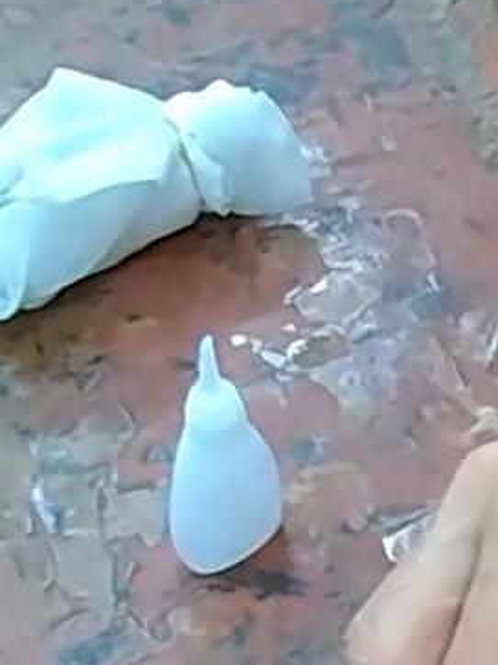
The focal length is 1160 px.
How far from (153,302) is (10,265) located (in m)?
0.056

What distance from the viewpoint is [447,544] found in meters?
0.237

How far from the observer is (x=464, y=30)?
0.531 metres

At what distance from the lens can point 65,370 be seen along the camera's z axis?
399 millimetres

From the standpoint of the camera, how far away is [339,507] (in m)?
0.350

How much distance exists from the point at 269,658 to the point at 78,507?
0.082 m

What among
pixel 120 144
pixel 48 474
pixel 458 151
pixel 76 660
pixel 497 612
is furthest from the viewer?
pixel 458 151

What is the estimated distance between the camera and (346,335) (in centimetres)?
40.3

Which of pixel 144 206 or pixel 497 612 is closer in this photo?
pixel 497 612

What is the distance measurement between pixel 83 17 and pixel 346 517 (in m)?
0.321

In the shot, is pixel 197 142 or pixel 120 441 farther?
pixel 197 142

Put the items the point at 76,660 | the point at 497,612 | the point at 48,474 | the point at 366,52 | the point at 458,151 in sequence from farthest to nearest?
the point at 366,52, the point at 458,151, the point at 48,474, the point at 76,660, the point at 497,612

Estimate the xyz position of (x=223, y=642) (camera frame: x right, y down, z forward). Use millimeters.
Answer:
(-7, 86, 319)

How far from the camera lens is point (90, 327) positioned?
1.359ft

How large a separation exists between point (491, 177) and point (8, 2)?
0.883ft

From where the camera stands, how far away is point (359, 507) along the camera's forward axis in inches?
13.76

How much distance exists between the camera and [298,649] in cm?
31.5

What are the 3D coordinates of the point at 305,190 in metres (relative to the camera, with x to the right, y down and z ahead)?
(0.022, -0.054, 0.447)

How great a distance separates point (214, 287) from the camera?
42.5cm

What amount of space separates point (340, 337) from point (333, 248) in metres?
0.047

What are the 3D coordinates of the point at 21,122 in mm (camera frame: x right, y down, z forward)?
(-76, -70, 404)

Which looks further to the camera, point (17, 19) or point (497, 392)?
point (17, 19)

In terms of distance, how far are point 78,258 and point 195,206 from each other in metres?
0.055
